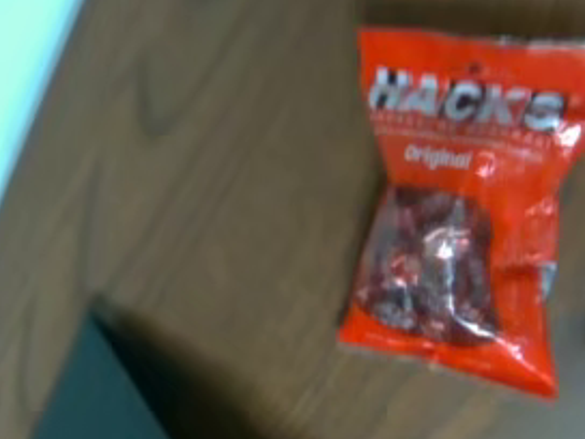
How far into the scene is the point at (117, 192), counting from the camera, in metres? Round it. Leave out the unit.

0.44

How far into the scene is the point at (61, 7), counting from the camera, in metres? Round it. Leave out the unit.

0.45

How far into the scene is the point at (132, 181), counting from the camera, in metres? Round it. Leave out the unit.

0.44

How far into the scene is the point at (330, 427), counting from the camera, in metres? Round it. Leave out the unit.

0.39

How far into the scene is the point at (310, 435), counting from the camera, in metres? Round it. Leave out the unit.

0.40

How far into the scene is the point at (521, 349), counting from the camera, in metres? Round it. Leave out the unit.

0.31

